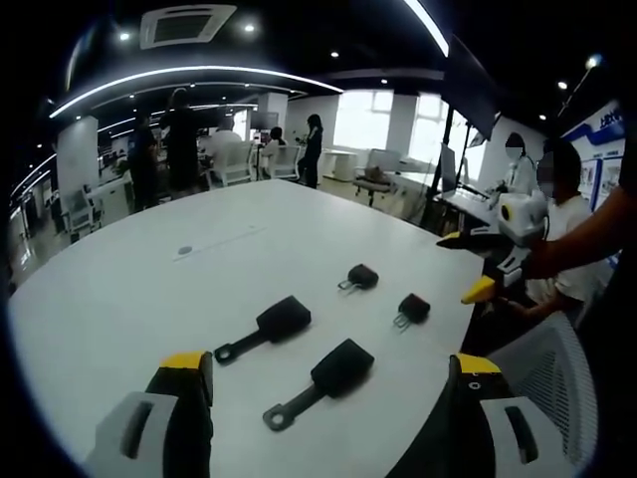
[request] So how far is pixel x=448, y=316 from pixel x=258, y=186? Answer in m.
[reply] 1.027 metres
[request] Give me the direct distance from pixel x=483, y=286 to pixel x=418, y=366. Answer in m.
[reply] 0.157 metres
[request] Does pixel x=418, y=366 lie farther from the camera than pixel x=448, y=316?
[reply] no
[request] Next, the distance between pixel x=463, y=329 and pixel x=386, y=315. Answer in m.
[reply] 0.170 metres
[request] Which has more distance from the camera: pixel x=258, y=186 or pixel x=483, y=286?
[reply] pixel x=258, y=186
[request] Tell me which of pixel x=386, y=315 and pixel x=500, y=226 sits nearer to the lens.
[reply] pixel x=500, y=226
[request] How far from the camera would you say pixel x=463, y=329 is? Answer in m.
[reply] 0.339 metres
